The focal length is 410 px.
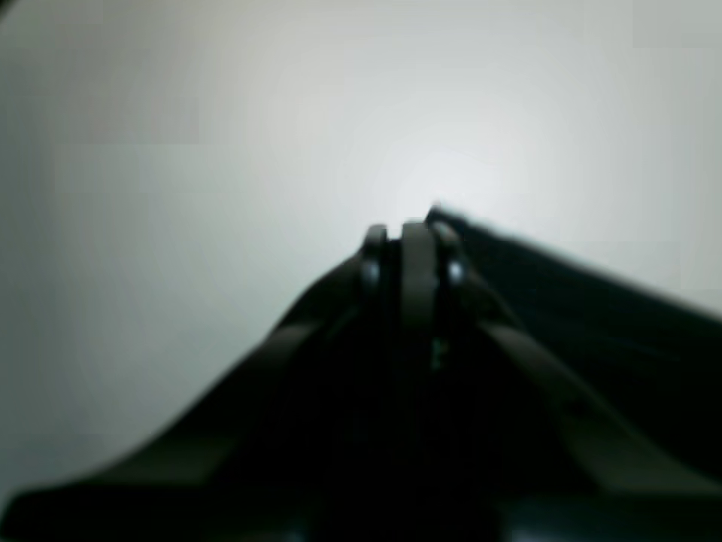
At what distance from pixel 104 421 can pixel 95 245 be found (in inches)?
3.37

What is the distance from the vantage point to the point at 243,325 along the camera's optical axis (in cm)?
20.2

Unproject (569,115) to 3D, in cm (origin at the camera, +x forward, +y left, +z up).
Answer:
(21.7, -11.6, 8.6)

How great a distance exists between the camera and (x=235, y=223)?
215mm

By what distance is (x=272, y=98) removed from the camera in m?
0.232

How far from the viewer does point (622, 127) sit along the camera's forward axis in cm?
21.2

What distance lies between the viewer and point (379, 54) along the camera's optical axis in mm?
234

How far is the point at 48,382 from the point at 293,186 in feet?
0.493

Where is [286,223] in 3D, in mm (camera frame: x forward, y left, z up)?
(213, 37, 24)

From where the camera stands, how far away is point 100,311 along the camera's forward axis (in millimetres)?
211

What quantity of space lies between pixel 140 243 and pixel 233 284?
0.053 metres

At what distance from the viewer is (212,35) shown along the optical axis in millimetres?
245

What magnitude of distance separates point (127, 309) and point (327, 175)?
0.388 feet

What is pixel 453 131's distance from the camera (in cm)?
22.1

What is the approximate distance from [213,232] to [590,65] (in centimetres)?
22.7

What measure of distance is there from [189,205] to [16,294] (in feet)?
0.307

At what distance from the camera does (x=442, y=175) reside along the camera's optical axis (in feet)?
0.709

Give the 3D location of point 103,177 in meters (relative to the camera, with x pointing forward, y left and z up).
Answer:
(0.226, 0.133, 0.049)
